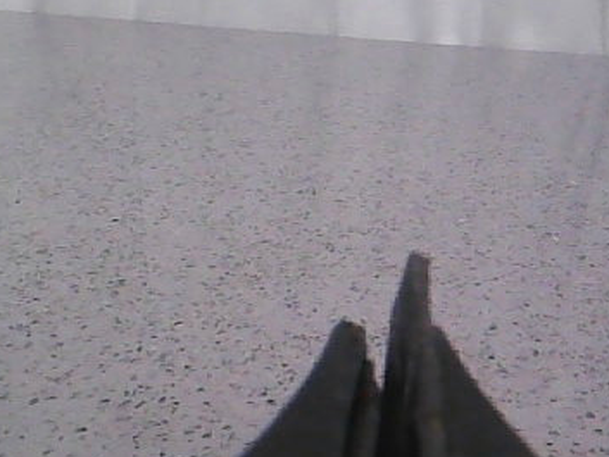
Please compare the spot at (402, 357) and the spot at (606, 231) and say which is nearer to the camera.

the spot at (402, 357)

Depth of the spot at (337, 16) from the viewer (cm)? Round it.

75 cm

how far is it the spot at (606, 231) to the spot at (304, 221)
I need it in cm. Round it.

14 cm

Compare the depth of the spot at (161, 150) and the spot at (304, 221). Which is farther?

the spot at (161, 150)

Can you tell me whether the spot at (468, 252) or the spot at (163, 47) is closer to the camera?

the spot at (468, 252)

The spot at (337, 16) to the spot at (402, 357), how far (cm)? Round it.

67 cm

